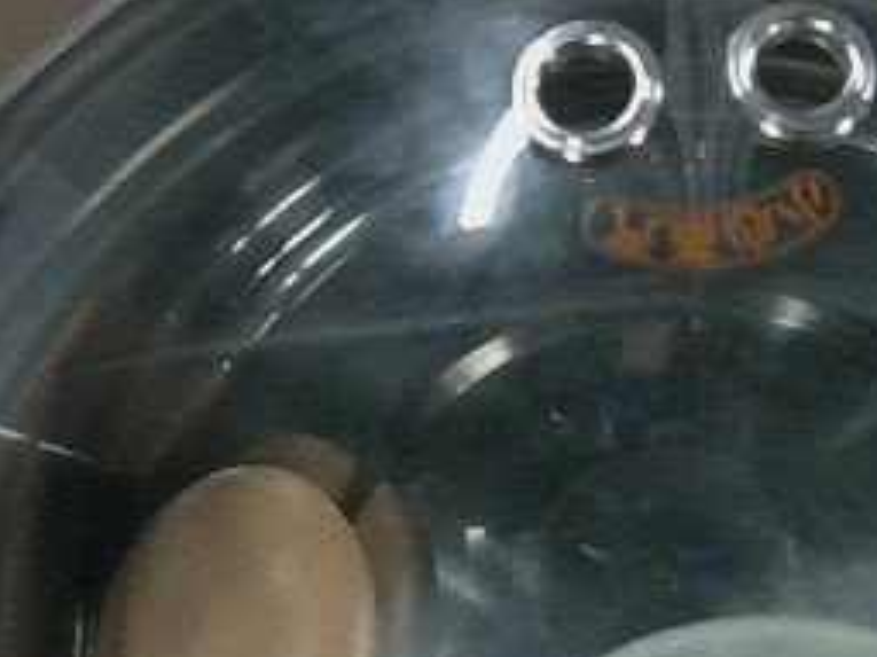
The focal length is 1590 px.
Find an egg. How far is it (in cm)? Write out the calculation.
Position in the image: (232, 655)
Opposite edges: (94, 655), (373, 655)
Apparent span = 373 - 94 = 279 px
True span ~ 4.0 cm
Distance from the camera = focal length * true span / apparent span = 1590 * 4.0 / 279 = 22.8 cm
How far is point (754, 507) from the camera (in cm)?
28.0
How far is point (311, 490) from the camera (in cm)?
25.0
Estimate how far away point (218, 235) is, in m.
0.22
